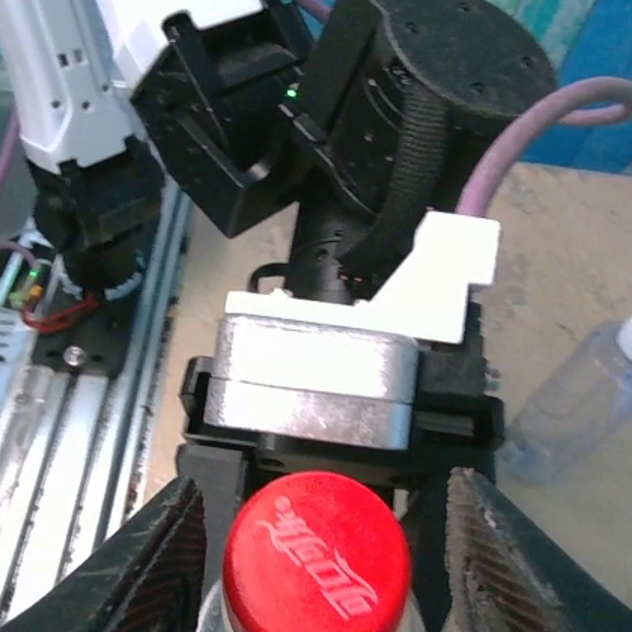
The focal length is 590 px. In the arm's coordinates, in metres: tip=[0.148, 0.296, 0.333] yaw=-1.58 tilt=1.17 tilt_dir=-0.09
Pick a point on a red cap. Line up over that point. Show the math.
Red cap: pixel (318, 563)
Where the gripper would land: (326, 504)
Error right in the picture ≈ -0.003 m
Error up in the picture ≈ -0.012 m
Picture right, in the arm's axes = (cos(yaw), sin(yaw)) = (cos(-1.58), sin(-1.58)) = (-0.009, -1.000)
Picture up, in the arm's axes = (-sin(yaw), cos(yaw)) = (1.000, -0.009)
Move = error right * picture right + error up * picture up = -0.003 * (-0.009, -1.000) + (-0.012) * (1.000, -0.009) = (-0.012, 0.003) m
New position = tip + move = (0.148, 0.296) + (-0.012, 0.003) = (0.136, 0.299) m
Distance to move = sqrt((-0.012)^2 + 0.003^2) = 0.012 m
Lined up already (within 0.02 m)? 0.012 < 0.02, so yes
